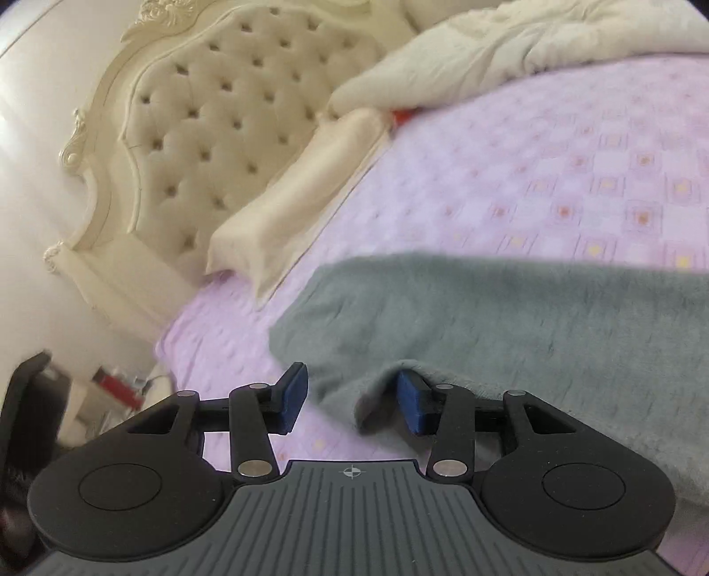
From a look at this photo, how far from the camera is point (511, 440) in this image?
0.224 feet

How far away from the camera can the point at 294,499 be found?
1.97 inches

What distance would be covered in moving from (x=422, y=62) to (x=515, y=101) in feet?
1.094

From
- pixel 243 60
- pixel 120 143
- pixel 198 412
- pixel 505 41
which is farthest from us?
pixel 243 60

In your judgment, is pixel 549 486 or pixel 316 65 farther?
pixel 316 65

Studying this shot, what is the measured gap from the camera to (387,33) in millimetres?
1024

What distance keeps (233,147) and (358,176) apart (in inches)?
15.38

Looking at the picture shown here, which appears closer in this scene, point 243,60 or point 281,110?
point 243,60

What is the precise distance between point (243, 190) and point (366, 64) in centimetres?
66.4

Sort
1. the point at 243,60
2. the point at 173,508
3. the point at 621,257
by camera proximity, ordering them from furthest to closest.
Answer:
the point at 243,60 → the point at 621,257 → the point at 173,508

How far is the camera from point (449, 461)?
6.0 cm

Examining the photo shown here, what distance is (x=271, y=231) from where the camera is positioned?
641mm

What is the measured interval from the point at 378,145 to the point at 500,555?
81.8 cm

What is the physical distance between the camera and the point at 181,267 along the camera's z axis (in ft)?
2.846

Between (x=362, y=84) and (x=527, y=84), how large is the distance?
468 millimetres

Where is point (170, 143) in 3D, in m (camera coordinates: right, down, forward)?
(-0.468, -0.408, 0.695)

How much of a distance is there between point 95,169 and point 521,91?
38.73 inches

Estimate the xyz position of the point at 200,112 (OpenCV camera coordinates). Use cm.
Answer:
(-40.2, -50.1, 71.1)

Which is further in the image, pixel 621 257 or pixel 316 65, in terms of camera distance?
pixel 316 65

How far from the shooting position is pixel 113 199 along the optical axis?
0.664m

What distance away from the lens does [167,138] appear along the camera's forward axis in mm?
684

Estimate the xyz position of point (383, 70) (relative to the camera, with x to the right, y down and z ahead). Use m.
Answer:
(0.089, -0.627, 0.740)

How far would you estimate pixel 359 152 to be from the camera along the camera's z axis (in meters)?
0.723
